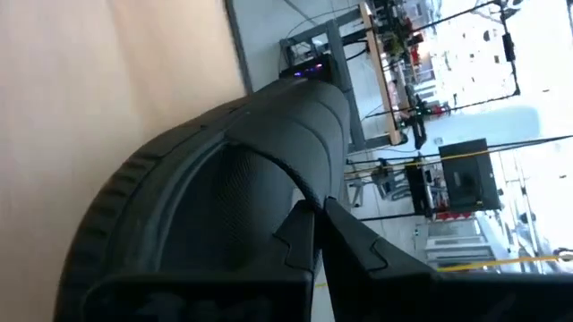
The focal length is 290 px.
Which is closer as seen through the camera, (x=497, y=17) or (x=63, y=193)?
(x=63, y=193)

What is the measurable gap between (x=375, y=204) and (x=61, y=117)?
3125 mm

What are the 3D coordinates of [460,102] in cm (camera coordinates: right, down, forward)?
(196.9, -68.3, 325.0)

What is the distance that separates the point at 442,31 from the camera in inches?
127.94

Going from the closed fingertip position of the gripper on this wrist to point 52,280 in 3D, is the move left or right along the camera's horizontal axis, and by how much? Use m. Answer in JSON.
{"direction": "left", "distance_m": 0.199}

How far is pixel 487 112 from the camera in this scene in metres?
3.18

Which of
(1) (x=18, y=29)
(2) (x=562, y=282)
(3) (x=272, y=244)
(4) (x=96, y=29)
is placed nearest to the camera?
(2) (x=562, y=282)

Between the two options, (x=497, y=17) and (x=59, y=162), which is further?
(x=497, y=17)

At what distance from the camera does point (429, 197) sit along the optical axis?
7.944 ft

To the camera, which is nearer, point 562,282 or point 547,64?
point 562,282

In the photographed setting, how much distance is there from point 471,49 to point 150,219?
154.89 inches

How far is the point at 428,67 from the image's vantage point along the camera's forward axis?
3315 mm

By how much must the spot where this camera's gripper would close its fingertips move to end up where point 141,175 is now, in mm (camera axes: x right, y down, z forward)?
(-59, -14, -15)

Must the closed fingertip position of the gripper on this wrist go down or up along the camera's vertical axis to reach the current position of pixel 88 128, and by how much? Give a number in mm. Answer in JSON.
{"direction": "up", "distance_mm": 51}

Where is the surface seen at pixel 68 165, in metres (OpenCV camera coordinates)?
(-0.194, 0.003, 0.252)

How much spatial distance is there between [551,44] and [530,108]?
2.212ft

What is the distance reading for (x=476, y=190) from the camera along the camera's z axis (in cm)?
228.6

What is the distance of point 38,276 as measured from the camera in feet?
0.72

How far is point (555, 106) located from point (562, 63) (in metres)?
0.45

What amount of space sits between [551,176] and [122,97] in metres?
4.38

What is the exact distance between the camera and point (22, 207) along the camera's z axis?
219 mm

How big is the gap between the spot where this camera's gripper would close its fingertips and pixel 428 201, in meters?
2.62

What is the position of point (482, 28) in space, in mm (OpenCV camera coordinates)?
(2131, -1472, 3116)

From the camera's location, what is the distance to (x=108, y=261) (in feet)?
0.24

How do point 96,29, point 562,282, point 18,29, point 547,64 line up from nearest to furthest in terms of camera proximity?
point 562,282 → point 18,29 → point 96,29 → point 547,64

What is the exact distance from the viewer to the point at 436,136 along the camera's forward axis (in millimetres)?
3351

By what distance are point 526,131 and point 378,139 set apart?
1.84 metres
